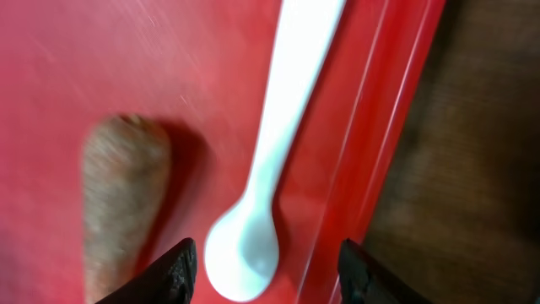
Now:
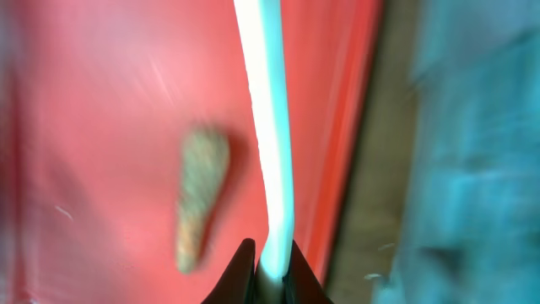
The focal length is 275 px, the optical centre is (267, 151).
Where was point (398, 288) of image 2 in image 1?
out of view
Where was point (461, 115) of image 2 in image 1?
out of view
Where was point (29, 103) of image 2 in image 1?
out of view
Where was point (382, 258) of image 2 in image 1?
out of view
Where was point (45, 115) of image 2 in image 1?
out of view
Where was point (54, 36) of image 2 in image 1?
out of view
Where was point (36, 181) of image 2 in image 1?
out of view
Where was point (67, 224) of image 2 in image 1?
out of view
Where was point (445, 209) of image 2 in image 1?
out of view
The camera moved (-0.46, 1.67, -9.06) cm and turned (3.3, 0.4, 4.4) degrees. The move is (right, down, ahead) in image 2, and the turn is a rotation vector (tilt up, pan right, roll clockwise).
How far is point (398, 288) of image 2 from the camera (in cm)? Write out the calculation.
In image 1: out of view, so can't triangulate
Depth ≈ 20.4 cm
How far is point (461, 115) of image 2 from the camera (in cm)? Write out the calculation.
In image 1: out of view, so can't triangulate
Depth ≈ 17.8 cm
